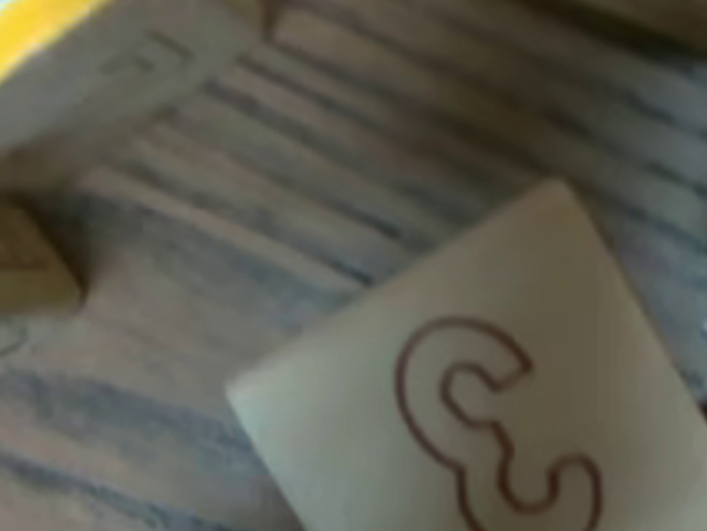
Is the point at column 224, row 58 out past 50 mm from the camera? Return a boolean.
true
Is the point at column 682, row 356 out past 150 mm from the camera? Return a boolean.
false
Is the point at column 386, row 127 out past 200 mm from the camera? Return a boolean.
false
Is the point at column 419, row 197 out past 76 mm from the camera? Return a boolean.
true
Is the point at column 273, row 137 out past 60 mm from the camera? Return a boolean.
true
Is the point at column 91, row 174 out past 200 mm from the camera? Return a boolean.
false
